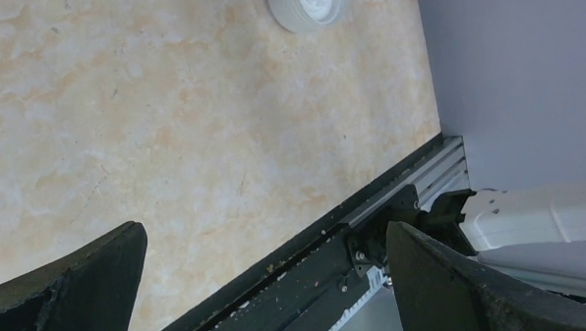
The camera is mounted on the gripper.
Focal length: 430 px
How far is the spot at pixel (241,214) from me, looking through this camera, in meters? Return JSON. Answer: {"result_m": 0.481}
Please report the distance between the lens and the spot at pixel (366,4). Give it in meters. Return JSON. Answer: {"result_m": 0.654}
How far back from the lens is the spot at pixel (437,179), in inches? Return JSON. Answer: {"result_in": 31.9}
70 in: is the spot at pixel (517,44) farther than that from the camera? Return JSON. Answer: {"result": false}
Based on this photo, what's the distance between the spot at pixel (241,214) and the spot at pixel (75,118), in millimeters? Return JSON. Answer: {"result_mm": 206}
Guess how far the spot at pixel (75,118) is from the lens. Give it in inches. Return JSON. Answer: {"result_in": 13.8}
